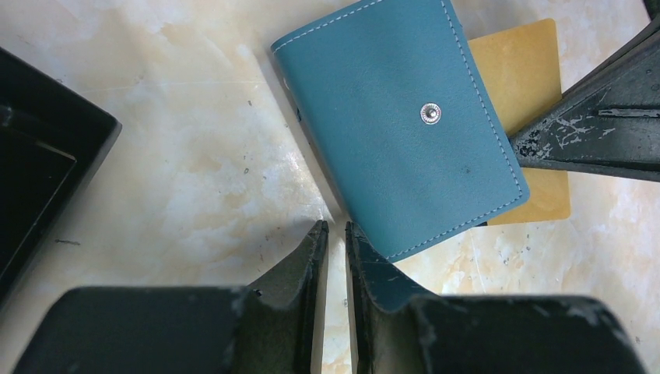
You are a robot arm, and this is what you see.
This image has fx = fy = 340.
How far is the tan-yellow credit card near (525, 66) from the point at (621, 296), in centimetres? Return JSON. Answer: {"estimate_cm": 21.9}
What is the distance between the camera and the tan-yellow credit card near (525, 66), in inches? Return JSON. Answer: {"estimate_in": 5.4}
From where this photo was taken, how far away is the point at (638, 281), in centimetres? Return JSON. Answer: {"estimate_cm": 25.8}
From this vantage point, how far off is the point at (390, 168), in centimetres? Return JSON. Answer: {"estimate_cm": 14.2}
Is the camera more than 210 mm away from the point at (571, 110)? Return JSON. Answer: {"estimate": false}
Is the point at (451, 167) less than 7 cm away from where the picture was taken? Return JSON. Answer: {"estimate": false}
